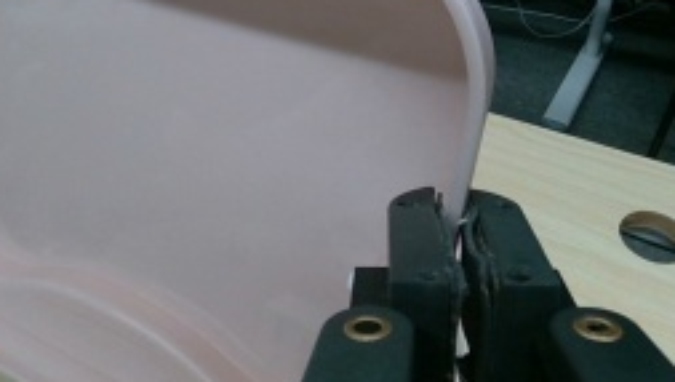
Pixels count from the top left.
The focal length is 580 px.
[request] Point x=172, y=340 — depth? [mm]
[reply] Around 195 millimetres.
[request] Point x=222, y=337 — depth? [mm]
[reply] Around 191 millimetres.
[request] Point x=564, y=89 — depth? [mm]
[reply] Around 1537 millimetres.
[request] Point x=388, y=180 — depth? [mm]
[reply] Around 136 millimetres.
[request] Point x=340, y=241 — depth? [mm]
[reply] Around 154 millimetres.
[request] Point x=673, y=276 — depth? [mm]
[reply] Around 365 millimetres.
[request] Where along the depth axis is point x=220, y=249, counting from the camera? [mm]
[reply] 182 millimetres or so.
